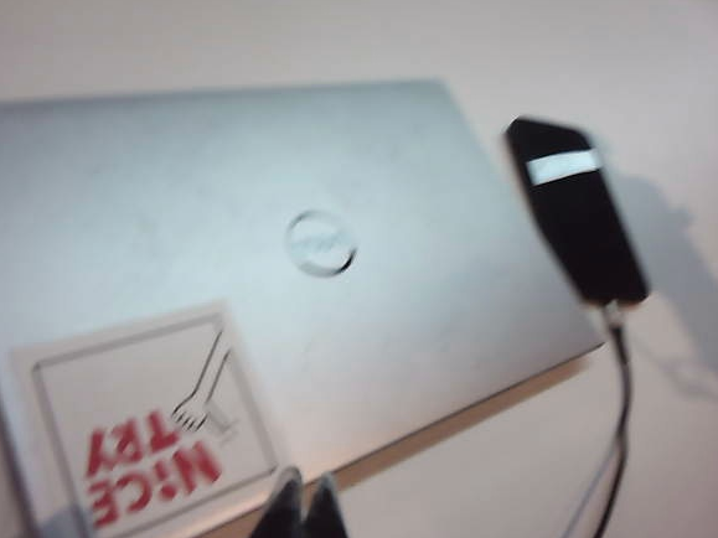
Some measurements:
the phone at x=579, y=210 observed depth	0.432 meters
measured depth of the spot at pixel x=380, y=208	0.343 meters
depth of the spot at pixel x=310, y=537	0.081 meters
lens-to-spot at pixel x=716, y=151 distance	0.584 meters
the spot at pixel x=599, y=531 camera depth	0.315 meters
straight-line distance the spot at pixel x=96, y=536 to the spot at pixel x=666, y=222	0.478 meters
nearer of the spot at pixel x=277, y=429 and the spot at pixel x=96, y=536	the spot at pixel x=96, y=536
